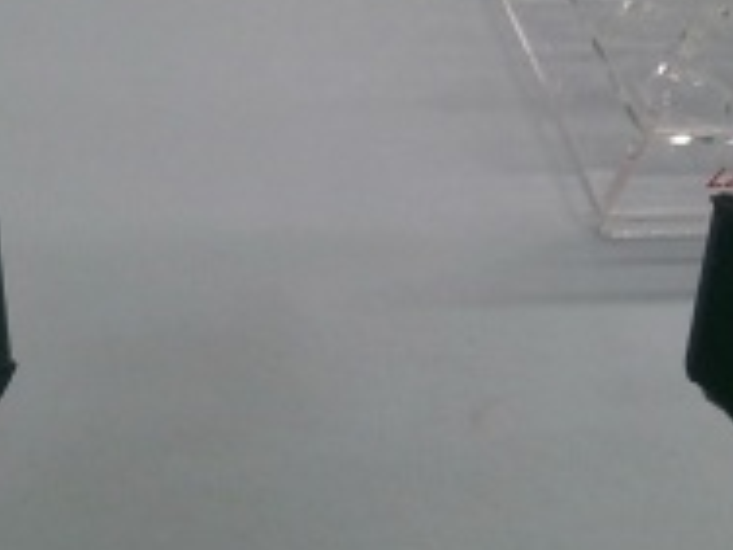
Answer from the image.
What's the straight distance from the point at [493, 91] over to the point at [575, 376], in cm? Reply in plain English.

Straight-line distance, the point at [493, 91] to the point at [575, 376]: 9.1 cm.

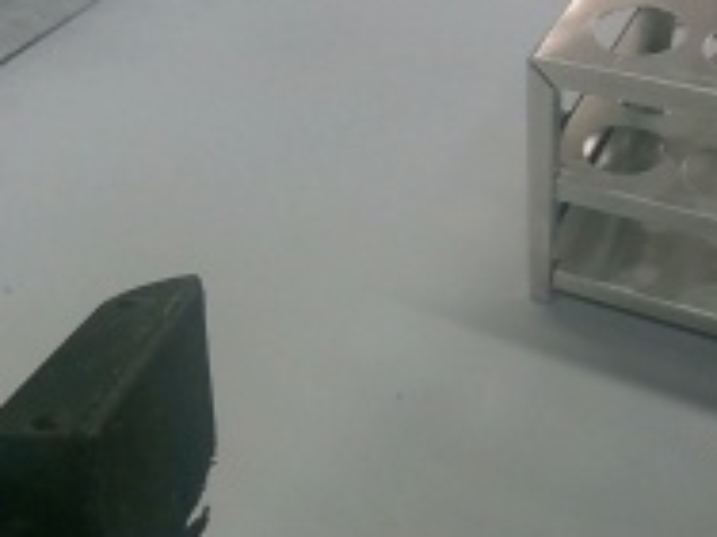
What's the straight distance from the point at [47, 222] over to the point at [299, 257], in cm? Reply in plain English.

Straight-line distance, the point at [47, 222] to the point at [299, 257]: 8.7 cm.

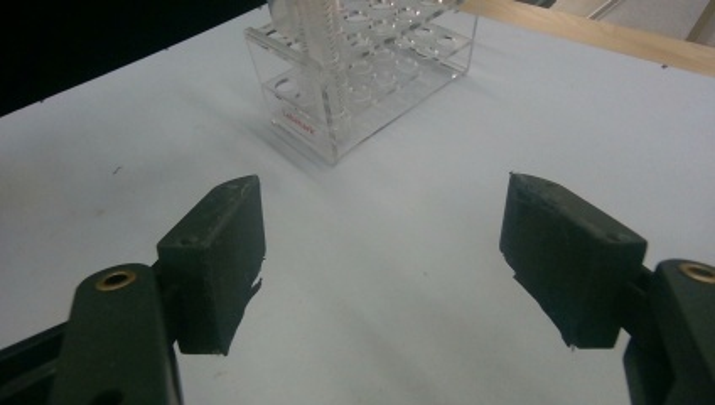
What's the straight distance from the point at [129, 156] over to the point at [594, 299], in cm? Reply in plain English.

Straight-line distance, the point at [129, 156] to the point at [594, 299]: 30.9 cm.

